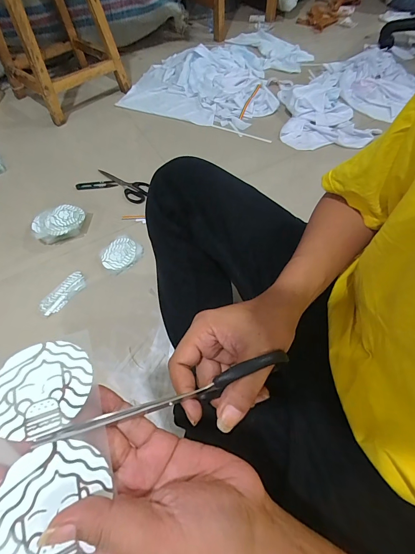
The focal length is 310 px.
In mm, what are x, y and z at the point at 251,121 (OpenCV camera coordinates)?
(147, -525, 973)

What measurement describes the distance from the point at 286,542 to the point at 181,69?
4.188ft

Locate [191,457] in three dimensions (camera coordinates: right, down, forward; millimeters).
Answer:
(-12, 130, 247)

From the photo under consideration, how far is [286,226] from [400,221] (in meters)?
0.204

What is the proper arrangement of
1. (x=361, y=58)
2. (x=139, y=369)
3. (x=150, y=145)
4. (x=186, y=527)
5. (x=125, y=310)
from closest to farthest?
1. (x=186, y=527)
2. (x=139, y=369)
3. (x=125, y=310)
4. (x=150, y=145)
5. (x=361, y=58)

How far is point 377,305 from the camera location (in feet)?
1.138

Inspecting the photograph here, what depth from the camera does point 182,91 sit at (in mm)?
1052

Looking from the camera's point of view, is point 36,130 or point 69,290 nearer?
point 69,290

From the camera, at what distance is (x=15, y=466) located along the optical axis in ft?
0.656

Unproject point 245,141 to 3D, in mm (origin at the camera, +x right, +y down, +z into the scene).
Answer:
(120, -435, 925)

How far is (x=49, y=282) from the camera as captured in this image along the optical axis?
686 millimetres

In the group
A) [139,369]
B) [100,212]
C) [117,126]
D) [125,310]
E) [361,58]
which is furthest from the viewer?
[361,58]

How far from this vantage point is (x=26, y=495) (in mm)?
197

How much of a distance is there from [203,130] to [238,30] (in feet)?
2.513

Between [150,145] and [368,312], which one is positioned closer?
[368,312]

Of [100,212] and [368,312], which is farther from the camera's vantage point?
[100,212]

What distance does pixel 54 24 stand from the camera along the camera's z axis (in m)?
0.949

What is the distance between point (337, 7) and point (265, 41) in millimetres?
604

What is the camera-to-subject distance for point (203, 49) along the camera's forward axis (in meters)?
1.065

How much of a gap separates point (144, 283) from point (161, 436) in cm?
46.9

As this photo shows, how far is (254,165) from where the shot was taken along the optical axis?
0.876 meters

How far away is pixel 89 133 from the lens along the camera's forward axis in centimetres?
104.5

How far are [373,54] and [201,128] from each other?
2.613 feet
